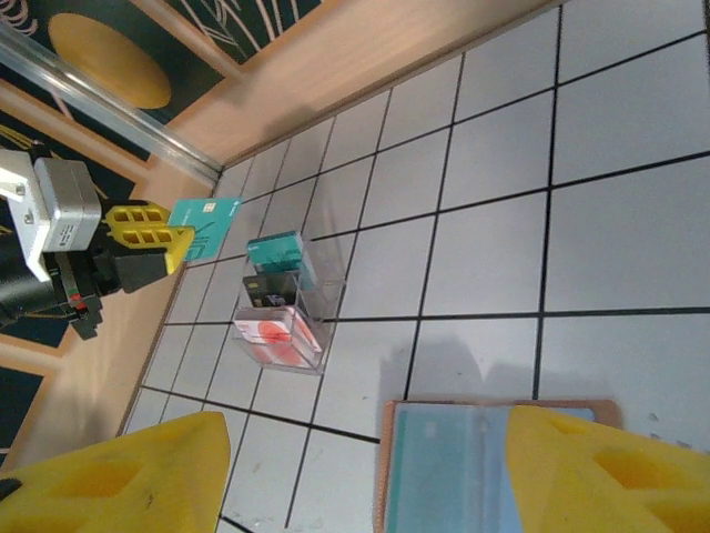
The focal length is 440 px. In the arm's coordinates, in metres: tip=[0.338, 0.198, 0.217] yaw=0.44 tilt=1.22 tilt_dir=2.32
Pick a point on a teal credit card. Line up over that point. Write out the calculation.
Teal credit card: at (211, 215)
Spot straight below the gripper: (632, 523)
Offset right in the picture ≈ -0.187 m
Offset up in the picture ≈ 0.214 m
Picture right, in the arm's axes = (cos(yaw), sin(yaw)) = (cos(0.44), sin(0.44)) = (0.905, 0.426)
Picture up, in the arm's axes = (-sin(yaw), cos(yaw)) = (-0.426, 0.905)
Move = offset right * picture right + offset up * picture up = -0.187 * (0.905, 0.426) + 0.214 * (-0.426, 0.905) = (-0.260, 0.114) m
New position = tip + move = (0.338, 0.198) + (-0.260, 0.114) = (0.078, 0.312) m
Length of the move = sqrt((-0.260)^2 + 0.114^2) = 0.284 m
Already lined up (within 0.02 m)? 0.284 >= 0.02, so no
